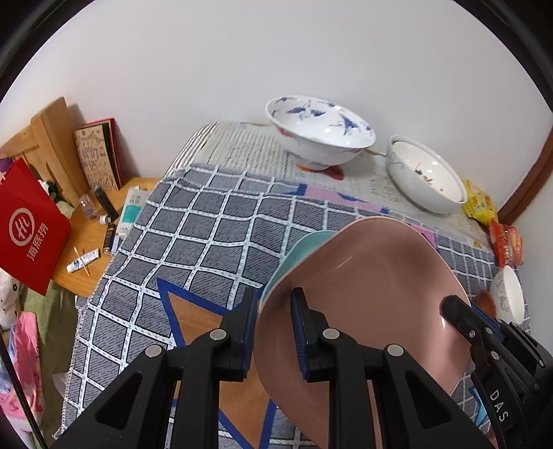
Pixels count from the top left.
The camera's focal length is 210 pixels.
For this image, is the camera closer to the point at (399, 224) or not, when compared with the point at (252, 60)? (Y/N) Y
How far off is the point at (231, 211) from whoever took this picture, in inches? 10.0 in or so.
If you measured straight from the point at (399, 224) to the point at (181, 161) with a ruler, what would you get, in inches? It comes to 12.4 in.
